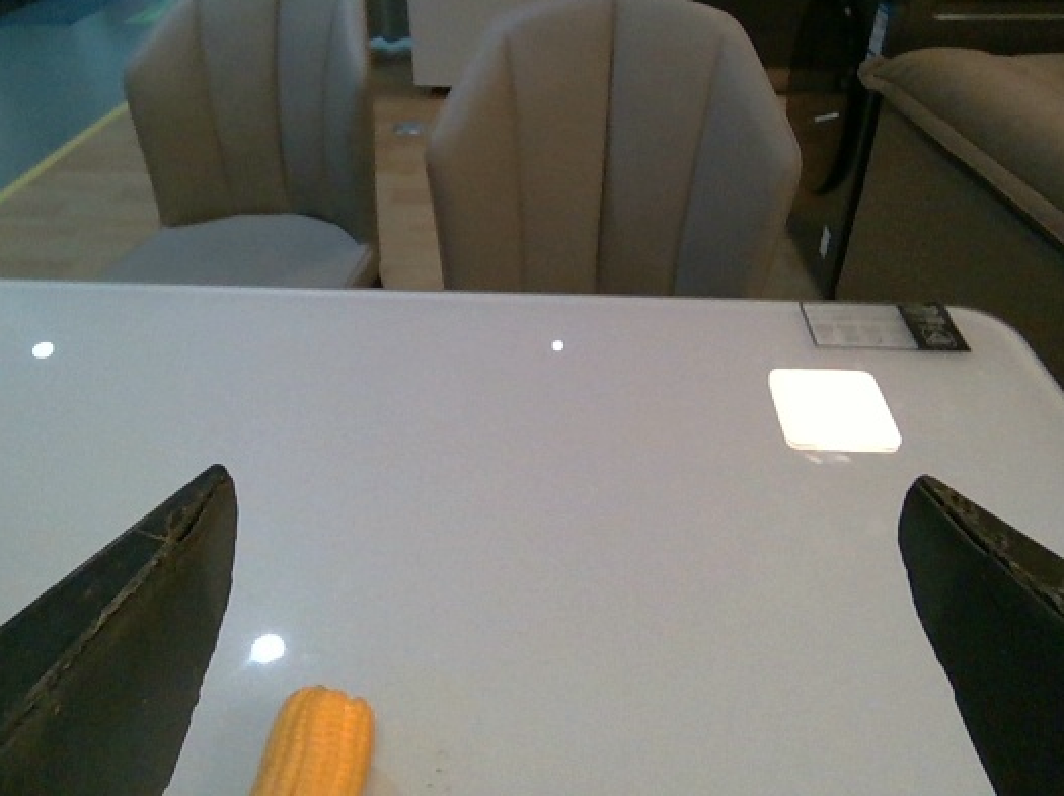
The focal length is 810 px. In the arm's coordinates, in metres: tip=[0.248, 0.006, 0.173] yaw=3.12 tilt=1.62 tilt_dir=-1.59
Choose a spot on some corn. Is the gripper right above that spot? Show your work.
Corn: pixel (315, 746)
Spot straight below the gripper: below the image
Gap right in the image ≈ -0.102 m
Gap up in the image ≈ 0.160 m
Image right, in the arm's axes = (cos(yaw), sin(yaw)) = (cos(3.12), sin(3.12)) = (-1.000, 0.022)
Image up, in the arm's axes = (-sin(yaw), cos(yaw)) = (-0.022, -1.000)
Move = gap right · image right + gap up · image up = -0.102 · (-1.000, 0.022) + 0.160 · (-0.022, -1.000) = (0.098, -0.162) m
New position = tip + move = (0.248, 0.006) + (0.098, -0.162) = (0.346, -0.156) m
Distance to move = √(0.098² + (-0.162)²) = 0.189 m
Lined up (within 0.02 m)? 0.189 ≥ 0.02, so no
